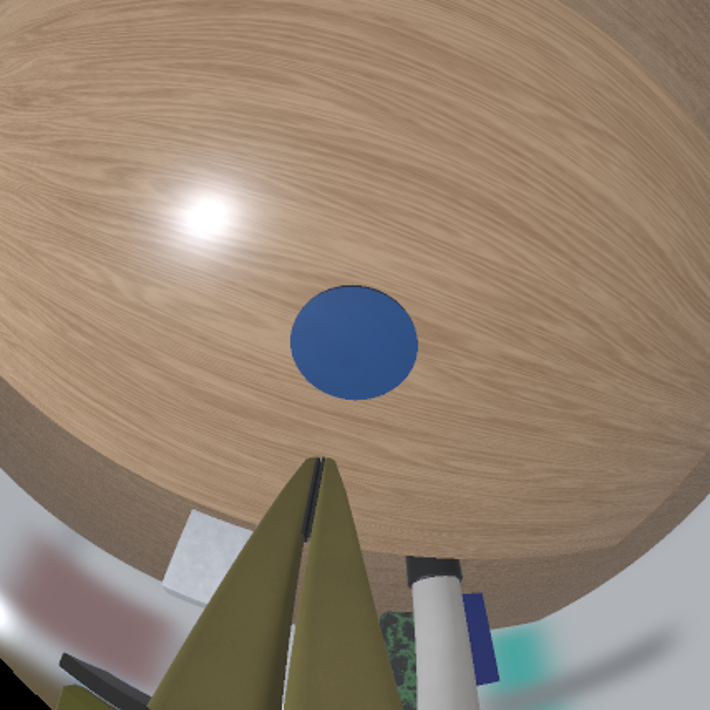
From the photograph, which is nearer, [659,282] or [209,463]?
[659,282]

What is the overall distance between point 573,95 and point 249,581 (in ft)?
0.980

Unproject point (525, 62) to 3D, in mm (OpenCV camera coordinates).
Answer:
(105, -187, 121)

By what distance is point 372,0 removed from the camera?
0.361ft

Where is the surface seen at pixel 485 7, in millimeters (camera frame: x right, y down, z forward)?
(77, -222, 103)

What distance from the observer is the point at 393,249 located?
195mm

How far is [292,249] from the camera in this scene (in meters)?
0.199

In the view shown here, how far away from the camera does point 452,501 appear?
0.323 metres

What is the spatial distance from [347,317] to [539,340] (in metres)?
0.149

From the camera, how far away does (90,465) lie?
5.346 feet

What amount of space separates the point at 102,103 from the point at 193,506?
2007 millimetres

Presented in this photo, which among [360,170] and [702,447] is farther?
[702,447]

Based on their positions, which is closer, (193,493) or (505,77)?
(505,77)

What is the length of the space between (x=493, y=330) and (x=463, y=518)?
254 mm

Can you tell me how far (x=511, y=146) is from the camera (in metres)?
0.154

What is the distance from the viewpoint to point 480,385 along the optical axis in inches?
9.56

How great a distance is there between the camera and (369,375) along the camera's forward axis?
23.9cm
